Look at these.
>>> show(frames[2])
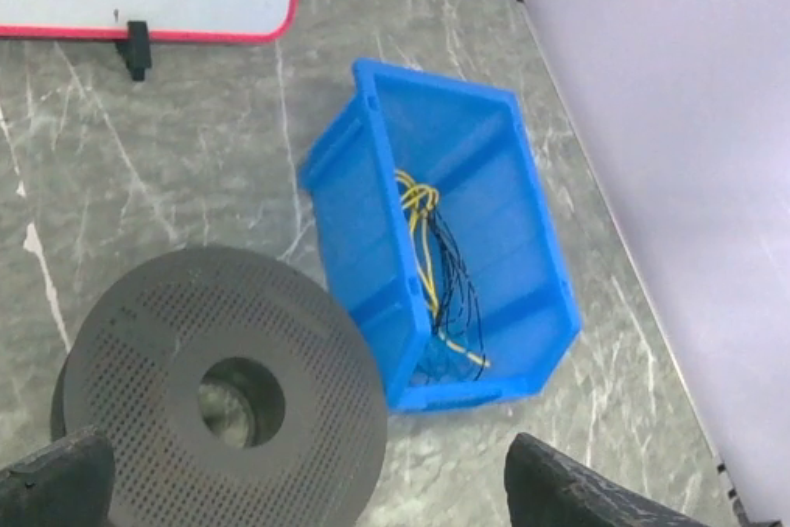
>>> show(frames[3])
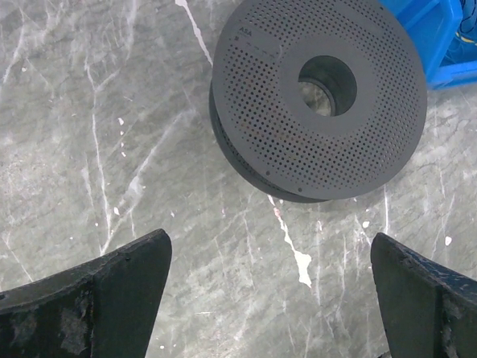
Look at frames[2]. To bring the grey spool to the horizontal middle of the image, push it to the right.
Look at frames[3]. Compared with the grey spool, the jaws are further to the left in the image.
